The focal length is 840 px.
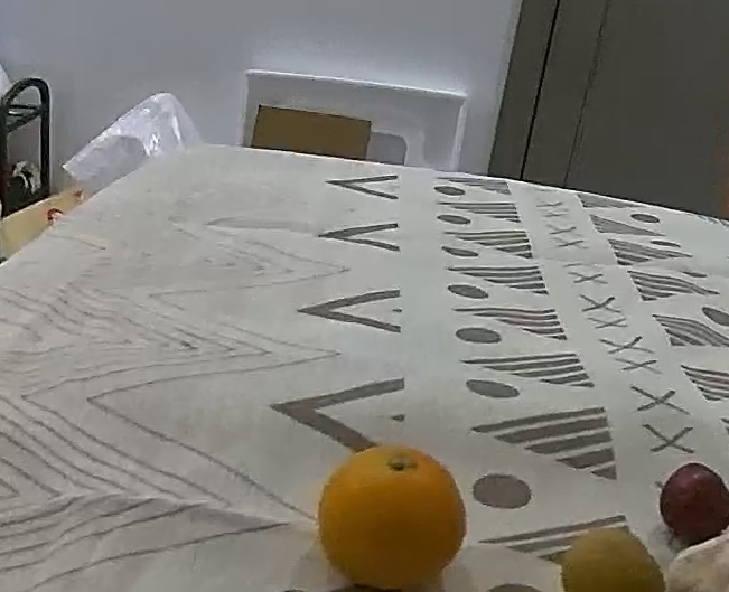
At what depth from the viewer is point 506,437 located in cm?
26.6

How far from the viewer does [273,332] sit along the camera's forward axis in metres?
0.321

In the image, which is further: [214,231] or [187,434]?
[214,231]

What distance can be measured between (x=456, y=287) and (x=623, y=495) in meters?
0.148

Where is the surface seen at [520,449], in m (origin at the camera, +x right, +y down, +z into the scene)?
(0.050, 0.049, 0.263)

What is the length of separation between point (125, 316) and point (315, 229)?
0.127 m

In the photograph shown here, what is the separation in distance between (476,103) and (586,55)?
244 millimetres

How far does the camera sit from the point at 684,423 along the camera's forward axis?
0.916ft

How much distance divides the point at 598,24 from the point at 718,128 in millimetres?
339

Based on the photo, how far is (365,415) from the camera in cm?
26.9

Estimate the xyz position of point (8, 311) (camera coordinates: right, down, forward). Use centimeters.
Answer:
(-14.6, 0.2, 31.7)

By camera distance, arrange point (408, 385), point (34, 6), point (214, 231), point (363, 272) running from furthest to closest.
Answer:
point (34, 6)
point (214, 231)
point (363, 272)
point (408, 385)

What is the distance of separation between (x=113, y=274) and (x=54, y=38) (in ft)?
5.152

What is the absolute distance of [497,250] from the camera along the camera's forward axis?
0.421 m

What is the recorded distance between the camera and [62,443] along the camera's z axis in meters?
0.246

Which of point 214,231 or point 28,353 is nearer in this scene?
point 28,353

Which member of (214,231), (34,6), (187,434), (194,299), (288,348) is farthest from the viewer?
(34,6)

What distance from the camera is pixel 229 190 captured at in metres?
0.466

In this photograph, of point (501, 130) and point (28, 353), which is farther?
point (501, 130)

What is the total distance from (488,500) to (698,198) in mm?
1615

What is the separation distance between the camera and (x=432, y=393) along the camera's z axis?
28.1cm

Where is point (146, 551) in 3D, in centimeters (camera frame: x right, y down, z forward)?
(-6.0, 6.5, 20.9)

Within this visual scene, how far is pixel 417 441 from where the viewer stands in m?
0.263
